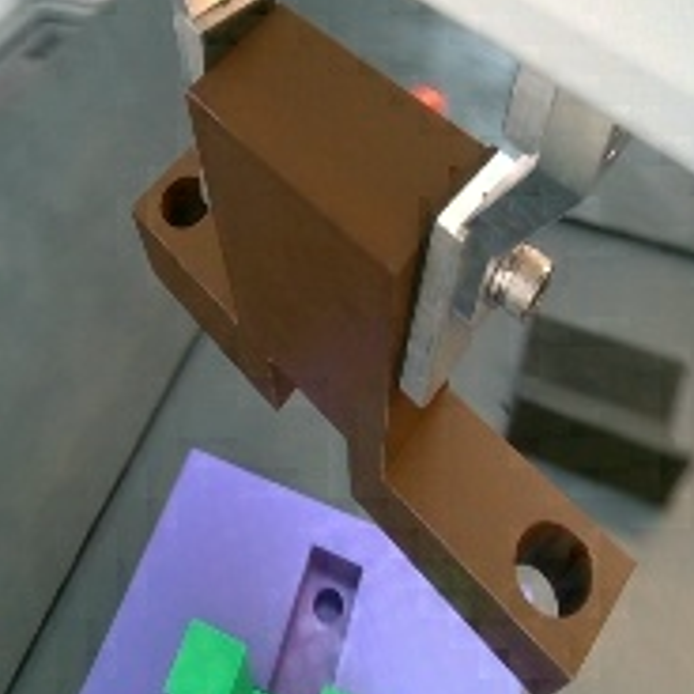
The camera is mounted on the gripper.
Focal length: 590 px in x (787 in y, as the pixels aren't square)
### Do you think the spot at [205, 254] or the spot at [254, 303] is closer to the camera?
the spot at [254, 303]

### I want to know how far the spot at [77, 224] is from the camera. Roughly is fine.
454 mm

### Work out how far the spot at [96, 307] is from the camera's viewpoint. Roughly is fine.
454 mm

### Need depth of the spot at [213, 167] from the camera. Roughly is fine.
156 mm

### So how far is the spot at [96, 307] from the spot at [213, 167]? Roughly is fine.
340 mm

### Work out how far the spot at [171, 96] is from the camera's viewpoint. Roughly is fine.
551 mm

### What's the as-the-crow-flies distance from the spot at [254, 303] to the spot at [205, 254]? Roughly is fine.
51 mm

